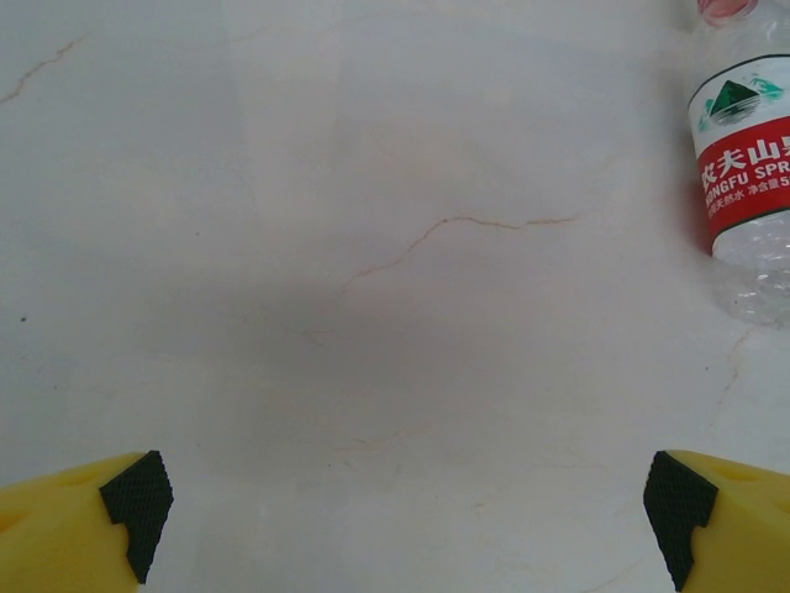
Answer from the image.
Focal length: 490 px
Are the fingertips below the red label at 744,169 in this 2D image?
yes
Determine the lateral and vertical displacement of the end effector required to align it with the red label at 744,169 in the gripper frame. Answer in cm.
16.4 right / 2.7 up
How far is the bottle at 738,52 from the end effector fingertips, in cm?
29.3
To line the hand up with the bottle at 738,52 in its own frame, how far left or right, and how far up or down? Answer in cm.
17.9 right / 7.8 up
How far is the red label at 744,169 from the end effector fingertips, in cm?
23.3
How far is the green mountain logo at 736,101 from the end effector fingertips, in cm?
26.2
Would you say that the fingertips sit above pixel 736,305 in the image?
no
